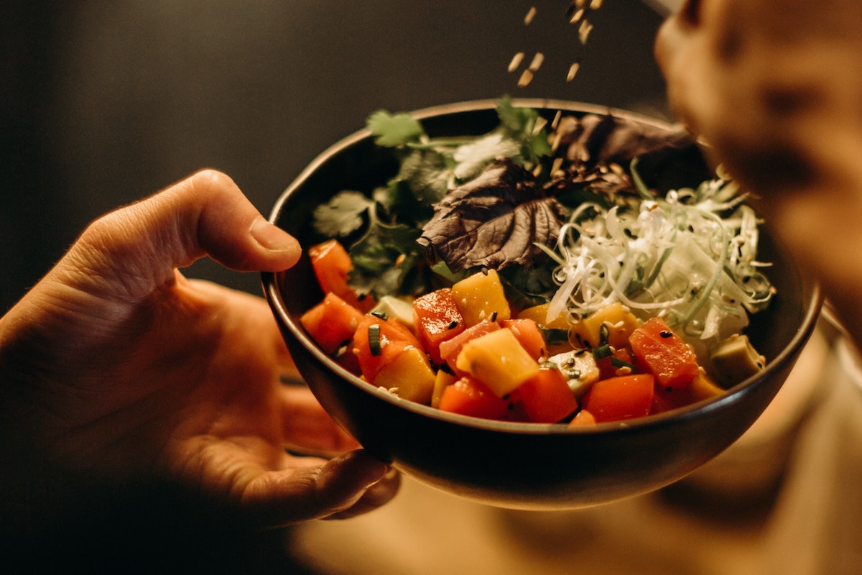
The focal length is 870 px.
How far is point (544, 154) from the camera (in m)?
0.315
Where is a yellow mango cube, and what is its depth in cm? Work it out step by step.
Location: (497, 361)
Endpoints: (460, 351), (538, 372)
Apparent size = √((538 - 460)² + (372 - 351)²) = 81 px
Actual size ≈ 2.2 cm
Depth = focal length × actual size / apparent size = 870 × 2.2 / 81 = 23.6 cm
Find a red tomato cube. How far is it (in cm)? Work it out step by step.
Location: (664, 354)
Endpoints: (638, 328), (690, 384)
Apparent size = √((690 - 638)² + (384 - 328)²) = 76 px
Actual size ≈ 2.3 cm
Depth = focal length × actual size / apparent size = 870 × 2.3 / 76 = 26.3 cm
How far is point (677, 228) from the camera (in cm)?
29.6
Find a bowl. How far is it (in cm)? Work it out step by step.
Location: (516, 444)
Endpoints: (262, 276), (732, 440)
Apparent size = √((732 - 262)² + (440 - 276)²) = 498 px
Actual size ≈ 13.9 cm
Depth = focal length × actual size / apparent size = 870 × 13.9 / 498 = 24.3 cm
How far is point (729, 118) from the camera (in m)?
0.214
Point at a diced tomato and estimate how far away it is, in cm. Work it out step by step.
Location: (437, 320)
Endpoints: (435, 363), (439, 290)
Apparent size = √((439 - 435)² + (363 - 290)²) = 73 px
Actual size ≈ 2.3 cm
Depth = focal length × actual size / apparent size = 870 × 2.3 / 73 = 27.4 cm
